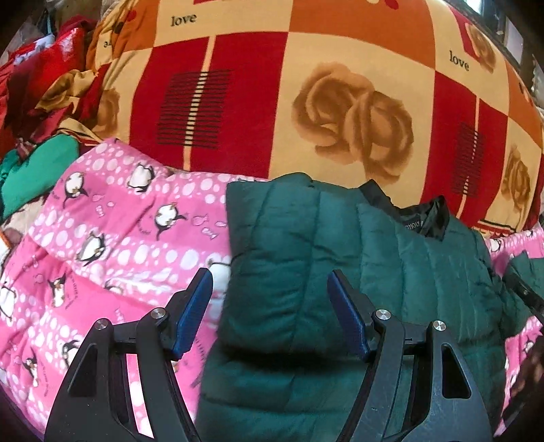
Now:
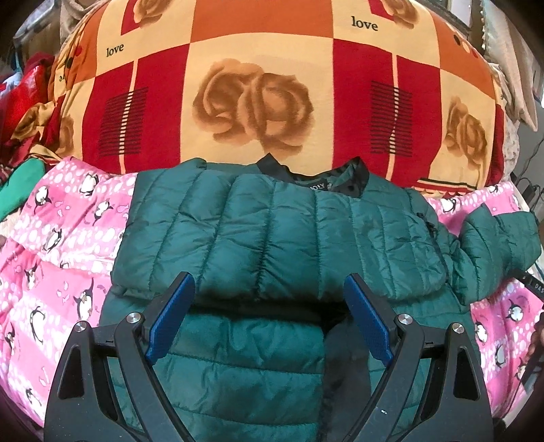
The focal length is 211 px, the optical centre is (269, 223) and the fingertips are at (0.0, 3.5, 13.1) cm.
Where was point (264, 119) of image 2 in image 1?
[370, 141]
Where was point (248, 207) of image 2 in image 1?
[384, 248]
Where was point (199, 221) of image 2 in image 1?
[339, 258]
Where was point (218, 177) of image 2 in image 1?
[345, 206]
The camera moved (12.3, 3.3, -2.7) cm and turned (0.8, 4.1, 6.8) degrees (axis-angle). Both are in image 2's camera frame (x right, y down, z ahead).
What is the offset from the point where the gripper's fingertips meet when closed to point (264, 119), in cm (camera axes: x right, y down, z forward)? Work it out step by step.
Same point in image 1: (370, 141)
Lens distortion: too large to triangulate
Depth ≈ 30.9 cm
Right of the camera ≈ -0.8 cm
Down from the camera ≈ -16.6 cm
Offset = (right, down, depth) − fingertips = (-0.8, -16.6, 30.9) − (0.0, 3.5, 13.1) = (-0.8, -20.1, 17.8) cm
Between the fingers? no
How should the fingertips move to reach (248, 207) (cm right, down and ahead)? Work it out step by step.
Same point in image 1: (384, 248)
Lens distortion: too large to triangulate
Depth ≈ 21.7 cm
Right of the camera = (x − centre x) × depth / focal length = (248 − 269) × 21.7 / 211 = -2.2 cm
Down from the camera = (y − centre y) × depth / focal length = (207 − 223) × 21.7 / 211 = -1.6 cm
Offset = (right, down, depth) − fingertips = (-2.2, -1.6, 21.7) − (0.0, 3.5, 13.1) = (-2.2, -5.1, 8.6) cm
Between the fingers? no
